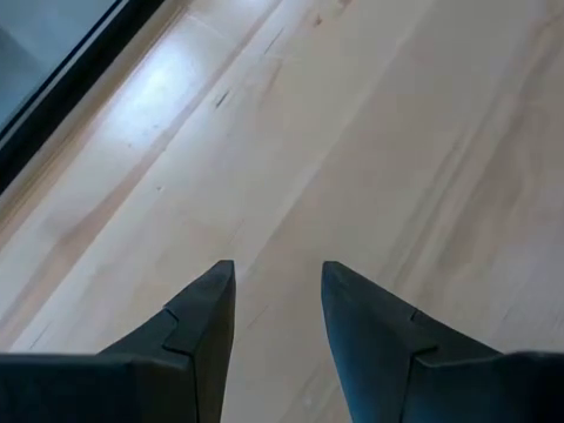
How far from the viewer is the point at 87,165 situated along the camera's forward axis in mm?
235

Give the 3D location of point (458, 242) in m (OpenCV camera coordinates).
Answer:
(0.070, 0.012, 0.158)

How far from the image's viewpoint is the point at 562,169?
0.523ft

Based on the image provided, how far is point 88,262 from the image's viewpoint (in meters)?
0.201

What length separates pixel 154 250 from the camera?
0.194 meters

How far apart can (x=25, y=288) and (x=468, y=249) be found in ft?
0.748

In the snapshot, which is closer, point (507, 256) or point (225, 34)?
point (507, 256)

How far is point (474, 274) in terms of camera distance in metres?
0.151

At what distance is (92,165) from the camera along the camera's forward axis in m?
0.234

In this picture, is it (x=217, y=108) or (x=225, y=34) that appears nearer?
(x=217, y=108)

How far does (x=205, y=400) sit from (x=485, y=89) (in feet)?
0.599

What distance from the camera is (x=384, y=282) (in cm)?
15.8

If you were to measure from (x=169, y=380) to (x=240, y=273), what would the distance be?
133 millimetres

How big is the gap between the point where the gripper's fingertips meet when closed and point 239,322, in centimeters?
6.6

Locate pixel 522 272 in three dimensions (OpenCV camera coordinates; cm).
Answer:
(8.8, 2.2, 14.7)

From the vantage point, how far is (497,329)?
0.463 ft

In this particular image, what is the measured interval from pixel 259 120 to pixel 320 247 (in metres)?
0.084

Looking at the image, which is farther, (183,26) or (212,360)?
(183,26)

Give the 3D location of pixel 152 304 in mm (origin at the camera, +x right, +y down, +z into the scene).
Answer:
(-63, 46, 180)

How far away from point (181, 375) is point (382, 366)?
40 millimetres

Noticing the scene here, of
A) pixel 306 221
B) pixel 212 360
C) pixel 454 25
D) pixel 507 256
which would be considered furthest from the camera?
pixel 454 25

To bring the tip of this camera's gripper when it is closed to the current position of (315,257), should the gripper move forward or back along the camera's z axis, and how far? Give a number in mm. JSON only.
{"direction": "forward", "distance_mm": 60}

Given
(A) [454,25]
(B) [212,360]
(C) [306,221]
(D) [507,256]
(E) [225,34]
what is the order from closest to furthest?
(B) [212,360], (D) [507,256], (C) [306,221], (A) [454,25], (E) [225,34]

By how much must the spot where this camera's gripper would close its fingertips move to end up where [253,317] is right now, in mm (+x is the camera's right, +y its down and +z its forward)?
(-13, 26, 56)

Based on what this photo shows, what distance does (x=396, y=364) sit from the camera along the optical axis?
67 mm

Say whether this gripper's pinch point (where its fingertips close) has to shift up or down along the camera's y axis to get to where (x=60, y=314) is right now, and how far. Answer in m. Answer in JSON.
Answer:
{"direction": "down", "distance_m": 0.035}

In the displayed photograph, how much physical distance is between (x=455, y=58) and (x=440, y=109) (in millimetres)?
32
